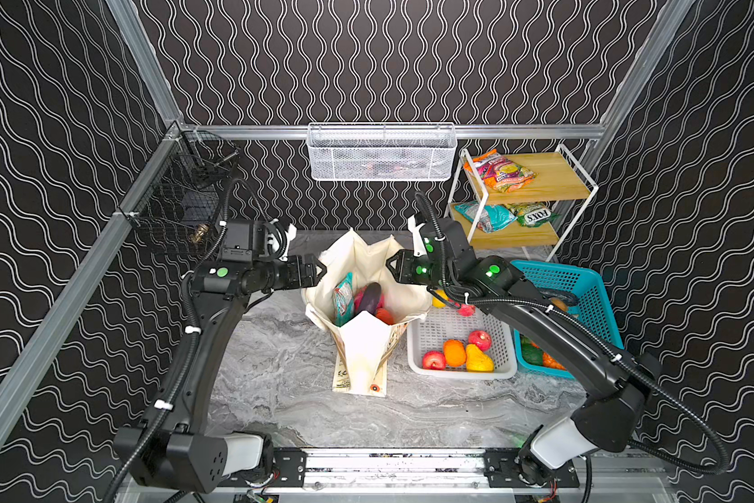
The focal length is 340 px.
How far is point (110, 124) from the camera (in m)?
0.710
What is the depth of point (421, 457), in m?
0.785
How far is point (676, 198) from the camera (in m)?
0.726
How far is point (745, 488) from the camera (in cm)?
58.6
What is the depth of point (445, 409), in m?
0.851
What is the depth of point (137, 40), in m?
0.761
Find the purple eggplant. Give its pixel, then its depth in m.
(373, 292), 0.932 m
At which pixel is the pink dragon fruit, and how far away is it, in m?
(358, 295), 0.959 m
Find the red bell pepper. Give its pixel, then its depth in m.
(381, 313), 0.912 m
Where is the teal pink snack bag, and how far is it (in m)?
(343, 294), 0.875 m
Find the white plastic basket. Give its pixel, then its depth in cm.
(431, 333), 97.3 cm
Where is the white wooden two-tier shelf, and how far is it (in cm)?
(526, 198), 86.1 cm
